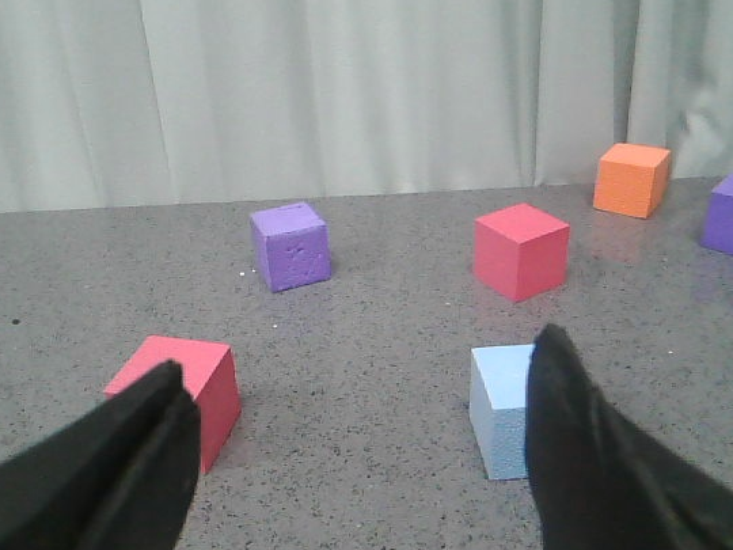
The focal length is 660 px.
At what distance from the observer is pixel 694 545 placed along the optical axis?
0.232 ft

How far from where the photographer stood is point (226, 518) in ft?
1.332

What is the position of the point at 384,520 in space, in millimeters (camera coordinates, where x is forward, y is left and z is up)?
(398, -11, -145)

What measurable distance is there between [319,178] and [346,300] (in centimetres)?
25.2

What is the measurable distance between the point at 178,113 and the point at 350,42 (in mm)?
213

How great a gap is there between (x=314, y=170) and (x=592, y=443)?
74.2 cm

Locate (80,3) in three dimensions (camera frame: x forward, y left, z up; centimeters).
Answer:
(71.0, 30.2, 28.7)

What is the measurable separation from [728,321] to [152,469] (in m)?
0.570

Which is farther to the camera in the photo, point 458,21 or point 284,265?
point 458,21

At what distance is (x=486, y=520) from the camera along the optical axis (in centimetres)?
39.4

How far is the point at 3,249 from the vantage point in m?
0.739

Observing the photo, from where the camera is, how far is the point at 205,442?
1.414 ft

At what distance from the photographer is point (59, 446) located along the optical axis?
80 millimetres

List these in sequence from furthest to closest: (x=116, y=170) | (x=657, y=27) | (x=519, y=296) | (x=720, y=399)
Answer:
(x=116, y=170) > (x=657, y=27) > (x=519, y=296) > (x=720, y=399)

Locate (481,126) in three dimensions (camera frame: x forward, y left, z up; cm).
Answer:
(78.5, -13.6, 17.6)

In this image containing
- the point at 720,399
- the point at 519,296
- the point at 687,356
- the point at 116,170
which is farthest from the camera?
the point at 116,170

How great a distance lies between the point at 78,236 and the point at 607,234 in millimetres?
580

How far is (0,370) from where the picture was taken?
54.7 cm

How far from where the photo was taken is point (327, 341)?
0.558 meters

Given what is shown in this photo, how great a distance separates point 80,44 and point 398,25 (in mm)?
346

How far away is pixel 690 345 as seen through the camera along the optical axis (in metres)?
0.528

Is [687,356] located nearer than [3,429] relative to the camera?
No
